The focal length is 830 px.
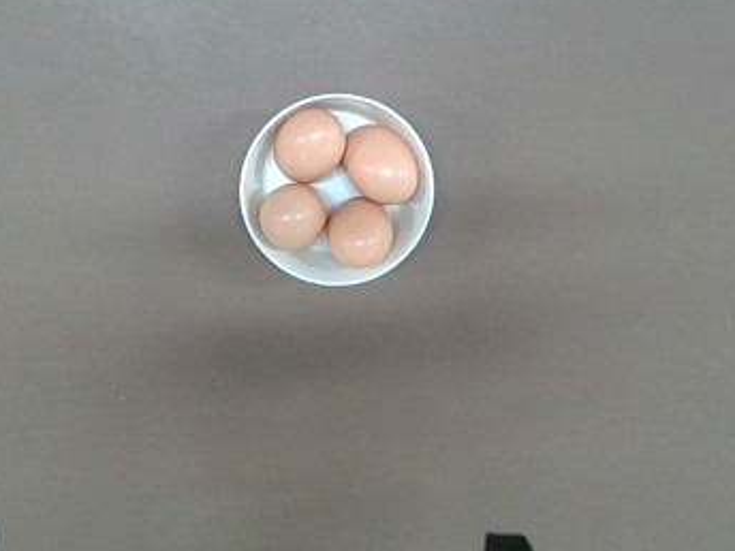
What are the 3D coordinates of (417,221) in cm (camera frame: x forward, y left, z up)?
(52.0, -3.0, 3.4)

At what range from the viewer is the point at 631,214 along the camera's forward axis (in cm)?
57.6

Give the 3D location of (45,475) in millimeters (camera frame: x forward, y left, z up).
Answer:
(590, 235, -146)

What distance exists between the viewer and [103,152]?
534 millimetres

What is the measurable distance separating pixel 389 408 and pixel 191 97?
25.8 cm

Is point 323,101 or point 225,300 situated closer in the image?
point 323,101

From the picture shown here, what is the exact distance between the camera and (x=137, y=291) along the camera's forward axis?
0.56 metres

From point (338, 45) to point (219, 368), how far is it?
0.774 feet

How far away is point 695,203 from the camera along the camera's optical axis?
0.58 metres

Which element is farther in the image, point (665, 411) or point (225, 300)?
point (665, 411)

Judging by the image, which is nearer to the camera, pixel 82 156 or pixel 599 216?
pixel 82 156

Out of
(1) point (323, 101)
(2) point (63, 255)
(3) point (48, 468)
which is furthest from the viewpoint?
(3) point (48, 468)

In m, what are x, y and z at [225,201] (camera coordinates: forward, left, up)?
(0.550, 0.096, 0.050)

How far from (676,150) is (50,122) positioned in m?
0.42

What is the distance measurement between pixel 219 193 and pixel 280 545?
0.27 meters

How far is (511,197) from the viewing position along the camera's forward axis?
22.25 inches

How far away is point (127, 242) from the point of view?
0.55 metres

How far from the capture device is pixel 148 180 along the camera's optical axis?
54.2 centimetres

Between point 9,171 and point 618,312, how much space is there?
42.8 centimetres

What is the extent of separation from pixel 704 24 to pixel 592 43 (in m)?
0.07

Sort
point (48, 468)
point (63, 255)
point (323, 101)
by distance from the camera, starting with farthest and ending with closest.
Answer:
point (48, 468) → point (63, 255) → point (323, 101)

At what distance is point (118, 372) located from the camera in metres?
0.57

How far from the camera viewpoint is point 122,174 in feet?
1.77
